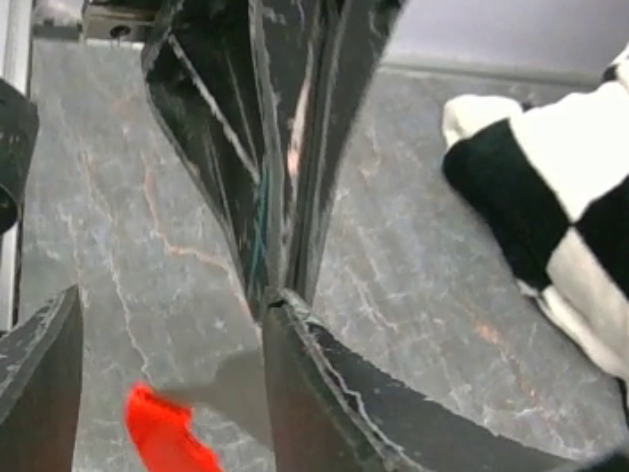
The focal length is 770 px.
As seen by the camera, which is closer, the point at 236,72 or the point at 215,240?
the point at 236,72

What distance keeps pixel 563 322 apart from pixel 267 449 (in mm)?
249

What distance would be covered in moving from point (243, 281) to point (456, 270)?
1.398 ft

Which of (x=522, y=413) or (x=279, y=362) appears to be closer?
(x=279, y=362)

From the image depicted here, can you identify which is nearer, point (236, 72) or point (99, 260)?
point (236, 72)

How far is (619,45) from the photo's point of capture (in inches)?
34.65

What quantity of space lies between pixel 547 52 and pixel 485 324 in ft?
1.310

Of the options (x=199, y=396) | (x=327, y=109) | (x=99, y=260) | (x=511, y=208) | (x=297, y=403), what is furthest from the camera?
(x=511, y=208)

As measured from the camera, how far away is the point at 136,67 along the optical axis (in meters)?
0.630

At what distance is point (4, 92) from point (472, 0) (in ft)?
1.744

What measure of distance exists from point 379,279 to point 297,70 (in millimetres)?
413

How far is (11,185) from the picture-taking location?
376 mm

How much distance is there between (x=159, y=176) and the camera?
570 millimetres

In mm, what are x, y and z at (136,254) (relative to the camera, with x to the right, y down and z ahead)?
(-124, 13, 525)

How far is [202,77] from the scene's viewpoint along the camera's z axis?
0.203 metres

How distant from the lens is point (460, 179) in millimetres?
650

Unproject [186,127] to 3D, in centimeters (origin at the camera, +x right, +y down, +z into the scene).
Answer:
(-3.7, -3.1, 21.7)

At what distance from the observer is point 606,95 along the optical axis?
59.3 centimetres

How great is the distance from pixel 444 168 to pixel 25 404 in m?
0.602

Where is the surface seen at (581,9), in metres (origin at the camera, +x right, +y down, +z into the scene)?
(0.263, -0.228, 0.827)

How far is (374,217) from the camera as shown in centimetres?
61.9

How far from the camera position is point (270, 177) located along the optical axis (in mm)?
187

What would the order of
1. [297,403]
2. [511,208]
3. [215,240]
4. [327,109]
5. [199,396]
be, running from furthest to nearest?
1. [511,208]
2. [215,240]
3. [199,396]
4. [327,109]
5. [297,403]
